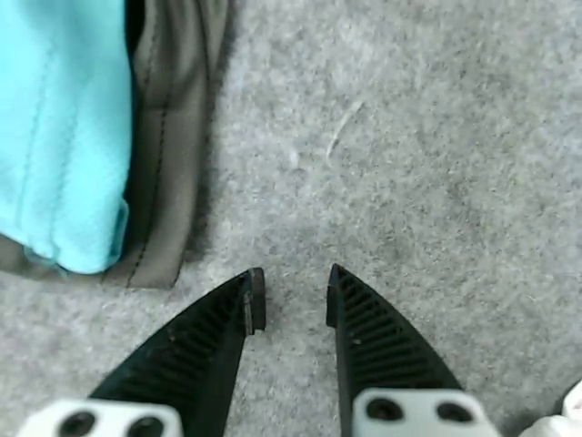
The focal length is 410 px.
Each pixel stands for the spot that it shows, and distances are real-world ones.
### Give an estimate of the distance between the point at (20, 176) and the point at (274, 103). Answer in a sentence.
distance from the point at (20, 176) to the point at (274, 103) is roughly 0.072 m

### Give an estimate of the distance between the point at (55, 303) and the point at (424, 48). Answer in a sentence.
distance from the point at (55, 303) to the point at (424, 48) is roughly 0.140 m

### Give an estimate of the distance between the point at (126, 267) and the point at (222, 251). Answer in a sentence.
distance from the point at (126, 267) to the point at (222, 251) is roughly 0.031 m

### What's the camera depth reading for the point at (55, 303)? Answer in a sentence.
The distance between the camera and the point at (55, 303) comes out to 0.126 m.

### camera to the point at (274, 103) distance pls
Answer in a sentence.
The distance between the lens and the point at (274, 103) is 0.128 m.

